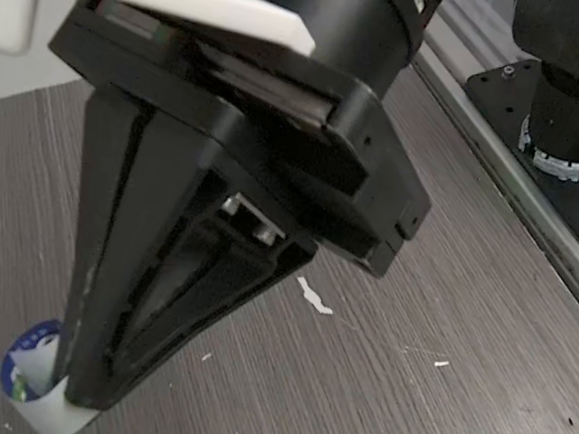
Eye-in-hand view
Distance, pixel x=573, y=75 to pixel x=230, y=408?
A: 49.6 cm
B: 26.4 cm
B

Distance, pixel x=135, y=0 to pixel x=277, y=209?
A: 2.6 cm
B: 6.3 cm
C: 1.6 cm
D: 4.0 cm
B

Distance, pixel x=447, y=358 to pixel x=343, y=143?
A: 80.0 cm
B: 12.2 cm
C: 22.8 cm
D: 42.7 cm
C

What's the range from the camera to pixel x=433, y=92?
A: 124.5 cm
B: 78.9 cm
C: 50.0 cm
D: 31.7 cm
C

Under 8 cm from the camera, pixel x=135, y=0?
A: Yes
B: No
B

